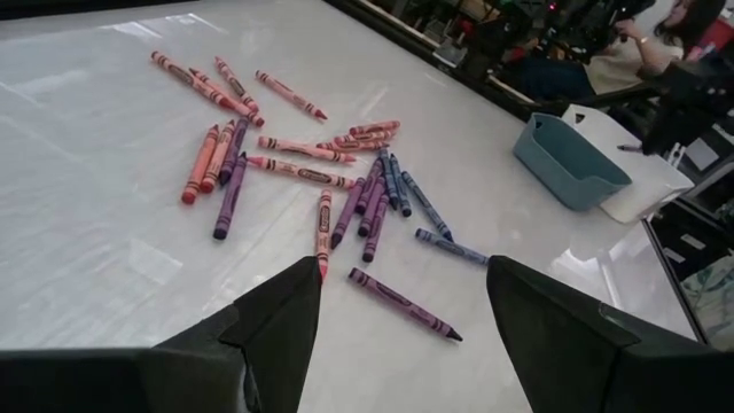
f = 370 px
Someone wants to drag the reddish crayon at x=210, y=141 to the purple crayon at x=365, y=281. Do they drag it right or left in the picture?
Right
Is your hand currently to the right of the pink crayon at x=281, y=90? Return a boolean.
True
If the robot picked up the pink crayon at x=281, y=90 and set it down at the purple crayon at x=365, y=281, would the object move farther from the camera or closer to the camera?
Closer
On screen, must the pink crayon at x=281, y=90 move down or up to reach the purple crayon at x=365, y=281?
Down
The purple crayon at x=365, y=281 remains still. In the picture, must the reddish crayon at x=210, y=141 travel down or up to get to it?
Down
